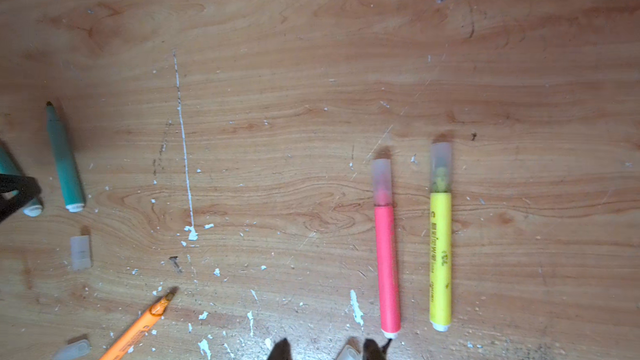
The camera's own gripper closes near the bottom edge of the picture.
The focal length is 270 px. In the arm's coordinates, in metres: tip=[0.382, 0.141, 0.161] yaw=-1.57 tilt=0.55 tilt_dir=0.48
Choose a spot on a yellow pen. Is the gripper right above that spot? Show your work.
Yellow pen: pixel (441, 149)
Spot straight below the gripper: (368, 265)
Error right in the image ≈ 0.057 m
Error up in the image ≈ 0.087 m
Image right, in the arm's axes = (cos(yaw), sin(yaw)) = (cos(-1.57), sin(-1.57)) = (0.001, -1.000)
Image up, in the arm's axes = (-sin(yaw), cos(yaw)) = (1.000, 0.001)
Move = error right * image right + error up * image up = 0.057 * (0.001, -1.000) + 0.087 * (1.000, 0.001) = (0.087, -0.057) m
Goal = tip + move = (0.382, 0.141) + (0.087, -0.057) = (0.469, 0.084) m
Distance to move = sqrt(0.087^2 + (-0.057)^2) = 0.104 m
Lined up (within 0.02 m)? 0.104 >= 0.02, so no
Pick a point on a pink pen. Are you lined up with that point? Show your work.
Pink pen: pixel (381, 164)
Spot straight below the gripper: (368, 265)
Error right in the image ≈ 0.012 m
Error up in the image ≈ 0.078 m
Image right, in the arm's axes = (cos(yaw), sin(yaw)) = (cos(-1.57), sin(-1.57)) = (0.001, -1.000)
Image up, in the arm's axes = (-sin(yaw), cos(yaw)) = (1.000, 0.001)
Move = error right * image right + error up * image up = 0.012 * (0.001, -1.000) + 0.078 * (1.000, 0.001) = (0.078, -0.012) m
Goal = tip + move = (0.382, 0.141) + (0.078, -0.012) = (0.460, 0.129) m
Distance to move = sqrt(0.078^2 + (-0.012)^2) = 0.079 m
Lined up (within 0.02 m)? 0.079 >= 0.02, so no
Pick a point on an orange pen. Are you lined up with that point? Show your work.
Orange pen: pixel (140, 327)
Spot straight below the gripper: (368, 265)
Error right in the image ≈ -0.229 m
Error up in the image ≈ -0.068 m
Image right, in the arm's axes = (cos(yaw), sin(yaw)) = (cos(-1.57), sin(-1.57)) = (0.001, -1.000)
Image up, in the arm's axes = (-sin(yaw), cos(yaw)) = (1.000, 0.001)
Move = error right * image right + error up * image up = -0.229 * (0.001, -1.000) + (-0.068) * (1.000, 0.001) = (-0.068, 0.229) m
Goal = tip + move = (0.382, 0.141) + (-0.068, 0.229) = (0.314, 0.370) m
Distance to move = sqrt((-0.068)^2 + 0.229^2) = 0.239 m
Lined up (within 0.02 m)? 0.239 >= 0.02, so no
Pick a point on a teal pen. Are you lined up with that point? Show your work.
Teal pen: pixel (61, 149)
Spot straight below the gripper: (368, 265)
Error right in the image ≈ -0.340 m
Error up in the image ≈ 0.107 m
Image right, in the arm's axes = (cos(yaw), sin(yaw)) = (cos(-1.57), sin(-1.57)) = (0.001, -1.000)
Image up, in the arm's axes = (-sin(yaw), cos(yaw)) = (1.000, 0.001)
Move = error right * image right + error up * image up = -0.340 * (0.001, -1.000) + 0.107 * (1.000, 0.001) = (0.107, 0.340) m
Goal = tip + move = (0.382, 0.141) + (0.107, 0.340) = (0.489, 0.481) m
Distance to move = sqrt(0.107^2 + 0.340^2) = 0.356 m
Lined up (within 0.02 m)? 0.356 >= 0.02, so no
